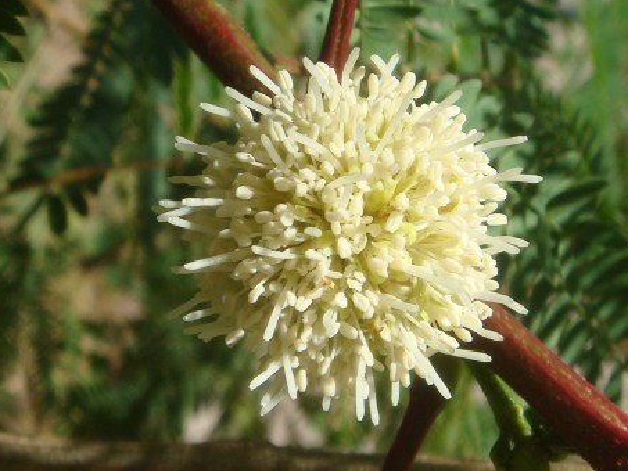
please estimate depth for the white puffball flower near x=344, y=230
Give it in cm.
9.2 cm.
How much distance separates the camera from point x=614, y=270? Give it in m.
0.128 m.
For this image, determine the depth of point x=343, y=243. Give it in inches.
3.6 in.
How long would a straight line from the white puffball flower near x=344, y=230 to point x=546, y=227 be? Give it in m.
0.038 m.
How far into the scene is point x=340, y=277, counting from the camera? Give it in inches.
3.6 in.
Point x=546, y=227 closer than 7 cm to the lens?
No.
